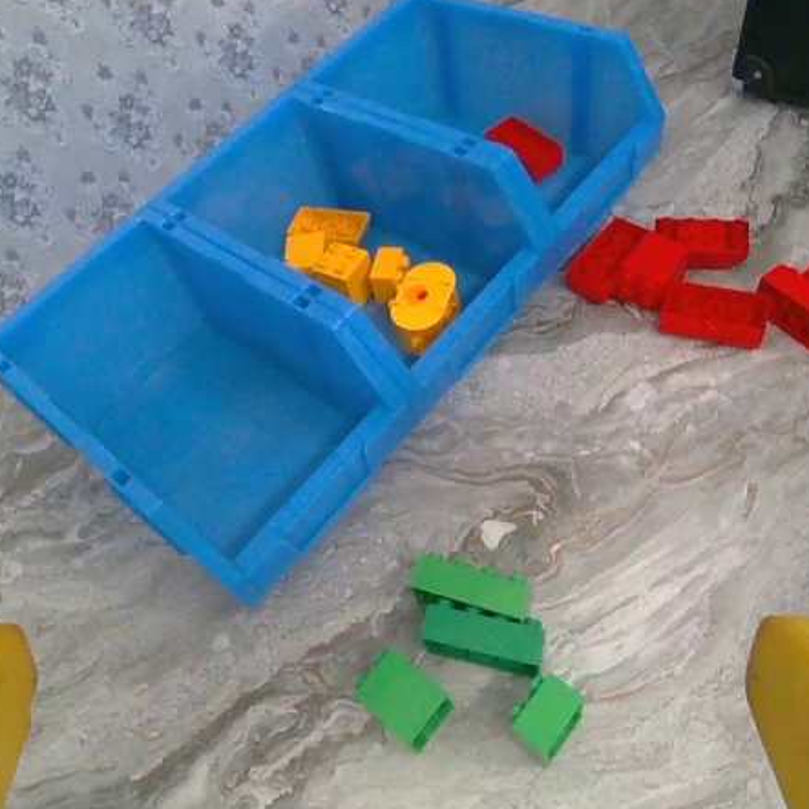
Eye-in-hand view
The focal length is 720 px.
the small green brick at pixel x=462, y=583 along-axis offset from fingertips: 24.0 centimeters
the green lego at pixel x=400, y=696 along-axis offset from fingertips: 19.4 centimeters
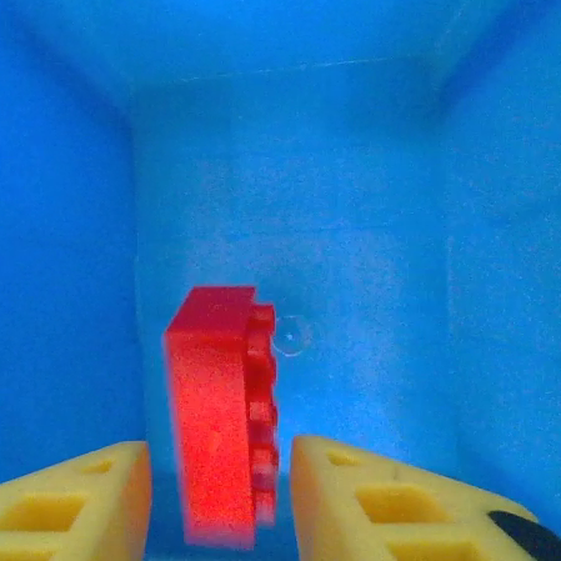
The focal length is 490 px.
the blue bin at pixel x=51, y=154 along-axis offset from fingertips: 7.3 centimeters
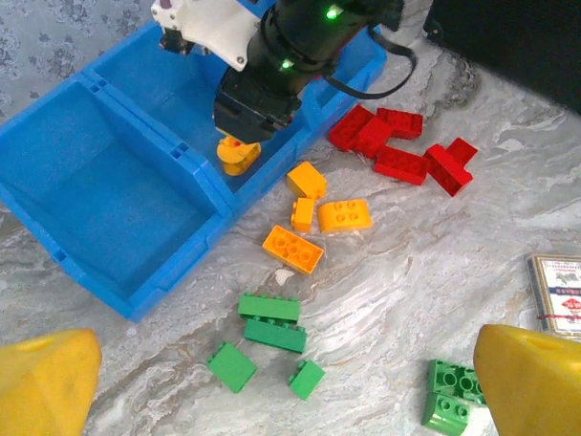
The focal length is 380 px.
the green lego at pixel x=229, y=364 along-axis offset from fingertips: 19.6 centimeters
